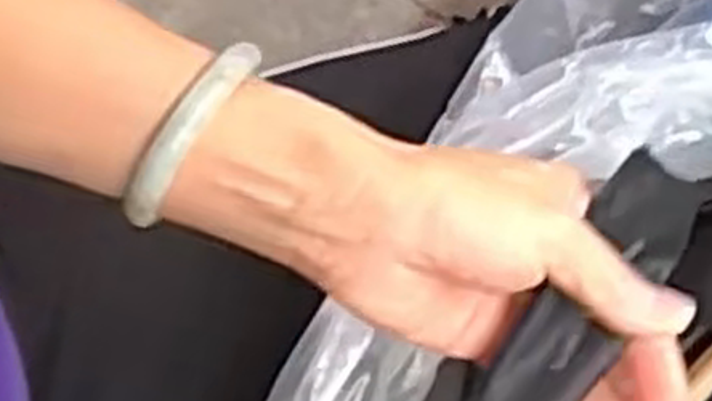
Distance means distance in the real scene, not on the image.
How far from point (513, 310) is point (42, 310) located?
0.238 m

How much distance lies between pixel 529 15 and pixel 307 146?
0.260 m

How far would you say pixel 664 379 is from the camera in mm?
414

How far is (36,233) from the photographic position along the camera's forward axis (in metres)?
0.560

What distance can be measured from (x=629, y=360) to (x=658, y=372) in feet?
0.034

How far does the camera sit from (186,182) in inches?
15.49

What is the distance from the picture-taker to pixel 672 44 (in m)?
0.490

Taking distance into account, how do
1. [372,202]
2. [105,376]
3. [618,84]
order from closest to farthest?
[372,202] < [618,84] < [105,376]

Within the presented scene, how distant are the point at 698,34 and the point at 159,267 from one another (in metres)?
0.259

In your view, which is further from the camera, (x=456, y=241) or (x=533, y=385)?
(x=533, y=385)

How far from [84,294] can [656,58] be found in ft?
0.900

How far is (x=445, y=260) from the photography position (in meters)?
0.387

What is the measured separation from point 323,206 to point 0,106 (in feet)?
0.350

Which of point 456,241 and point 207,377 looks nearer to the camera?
point 456,241

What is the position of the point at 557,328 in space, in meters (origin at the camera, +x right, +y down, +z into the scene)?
(0.067, 0.042, 0.413)

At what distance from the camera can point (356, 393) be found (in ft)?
1.586

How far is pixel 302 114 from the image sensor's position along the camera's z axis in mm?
392

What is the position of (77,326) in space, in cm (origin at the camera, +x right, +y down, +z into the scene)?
(-12.6, 5.7, 56.7)

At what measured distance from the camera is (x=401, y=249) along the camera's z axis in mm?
385

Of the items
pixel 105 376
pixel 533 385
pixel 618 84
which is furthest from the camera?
pixel 105 376

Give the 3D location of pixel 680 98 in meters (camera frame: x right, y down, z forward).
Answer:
(0.123, -0.039, 0.465)

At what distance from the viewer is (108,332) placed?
0.569 metres

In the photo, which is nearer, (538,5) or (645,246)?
(645,246)
